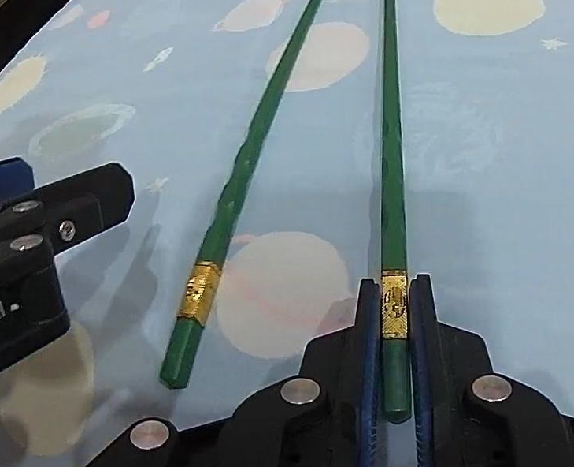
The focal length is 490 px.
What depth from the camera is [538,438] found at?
2.32 inches

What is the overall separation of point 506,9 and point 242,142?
0.130m

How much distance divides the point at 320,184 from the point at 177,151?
0.227 feet

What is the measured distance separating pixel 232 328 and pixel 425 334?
0.223 ft

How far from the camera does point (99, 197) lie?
139 mm

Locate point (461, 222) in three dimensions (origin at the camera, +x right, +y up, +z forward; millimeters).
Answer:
(51, 3, 136)

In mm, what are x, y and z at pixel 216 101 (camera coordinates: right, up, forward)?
(-32, 57, 208)

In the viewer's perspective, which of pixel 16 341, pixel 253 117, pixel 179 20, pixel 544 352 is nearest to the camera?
pixel 16 341

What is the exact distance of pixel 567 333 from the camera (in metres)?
0.107

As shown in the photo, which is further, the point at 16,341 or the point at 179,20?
the point at 179,20

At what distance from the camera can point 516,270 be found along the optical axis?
12.2 cm

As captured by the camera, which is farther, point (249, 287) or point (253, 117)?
point (253, 117)

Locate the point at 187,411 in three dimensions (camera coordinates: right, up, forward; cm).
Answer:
(-3.0, -5.1, 13.2)

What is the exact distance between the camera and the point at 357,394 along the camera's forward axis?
7.9 centimetres

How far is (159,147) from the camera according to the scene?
0.203 meters

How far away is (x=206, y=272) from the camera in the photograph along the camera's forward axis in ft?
0.498

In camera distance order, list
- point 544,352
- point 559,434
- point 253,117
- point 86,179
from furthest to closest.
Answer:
1. point 253,117
2. point 86,179
3. point 544,352
4. point 559,434

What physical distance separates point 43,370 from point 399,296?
0.129m

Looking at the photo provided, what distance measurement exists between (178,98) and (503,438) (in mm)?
200

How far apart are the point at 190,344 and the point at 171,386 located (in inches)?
0.55

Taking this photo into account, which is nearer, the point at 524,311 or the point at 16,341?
the point at 16,341

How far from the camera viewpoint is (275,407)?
0.245 ft

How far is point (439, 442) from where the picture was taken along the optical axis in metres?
0.066
